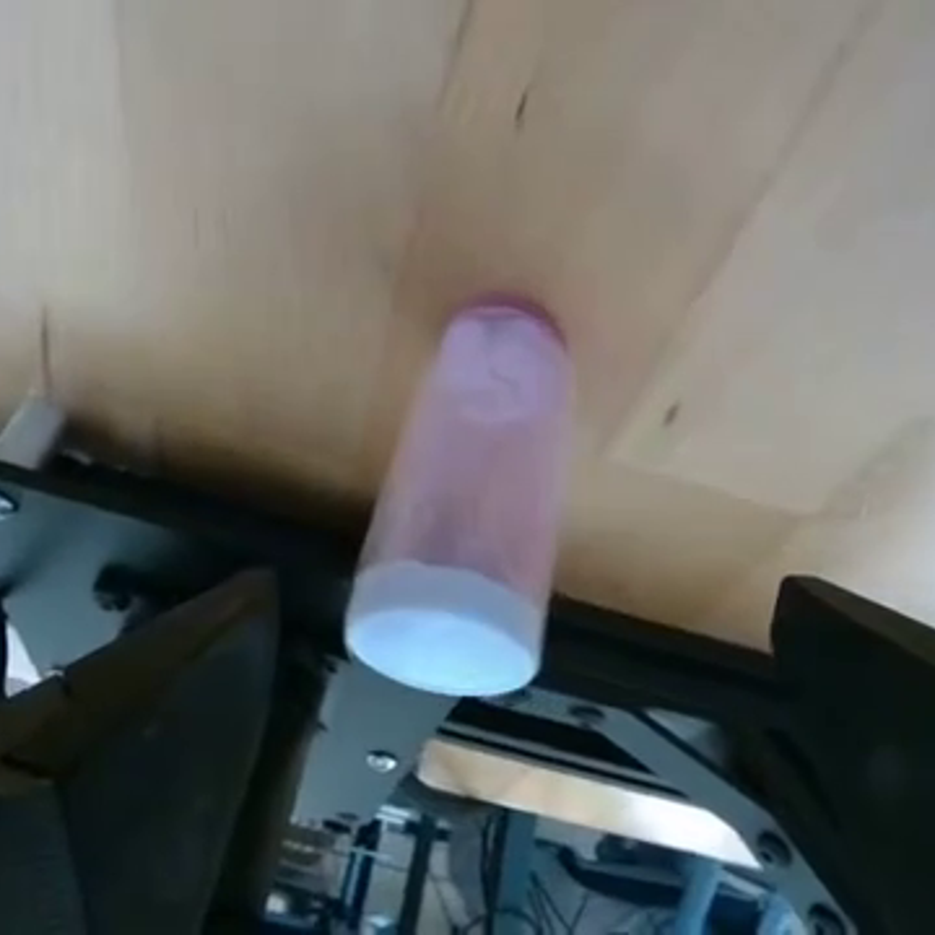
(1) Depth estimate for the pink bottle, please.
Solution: ~12.0 cm
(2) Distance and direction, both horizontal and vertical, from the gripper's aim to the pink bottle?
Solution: 0.8 cm left, 1.1 cm up
